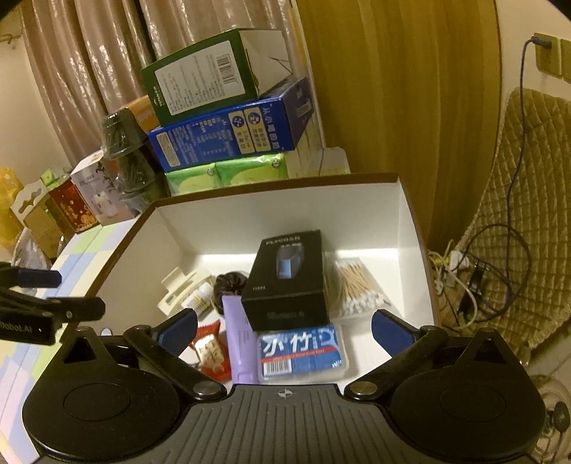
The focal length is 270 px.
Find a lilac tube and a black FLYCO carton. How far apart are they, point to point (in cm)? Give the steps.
Lilac tube: pixel (242, 339), depth ≈ 26.3 cm
Black FLYCO carton: pixel (284, 292), depth ≈ 24.1 cm
Difference across the image ≈ 6.9 cm
Depth difference = 26.3 - 24.1 = 2.2 cm
Total distance = √(difference across the image² + depth difference²) = √(6.9² + 2.2²) = 7.2 cm
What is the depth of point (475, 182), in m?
0.62
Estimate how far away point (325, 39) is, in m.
0.43
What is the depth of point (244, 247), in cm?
38.9
